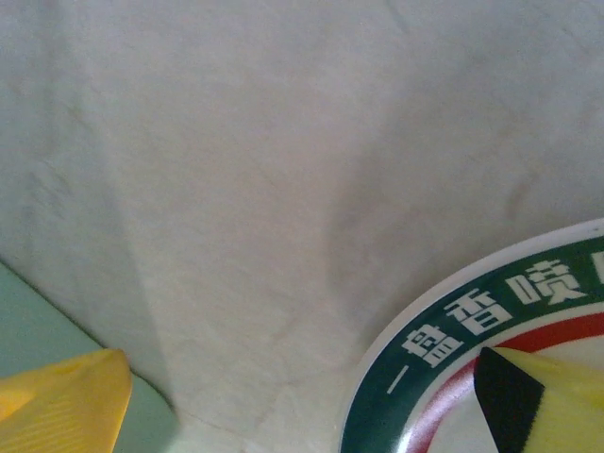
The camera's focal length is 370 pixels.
1. Which of the two, the point at (100, 279) or the point at (241, 181), is further from the camera?
point at (100, 279)
2. The bin wall at (23, 320) is how far from the point at (146, 151)? [centimeters] Round it. Just the number.
10
3. what is distance of the point at (39, 231) to the camera
[centimeters] Round it. Just the number.
15
4. Estimate how far the point at (454, 171) lies from the point at (241, 181) in the physical scene. [centimeters] Round it. Just the number.
6
5. distance from camera to the bin wall at (23, 320)? [centimeters] Round it. Just the number.
15
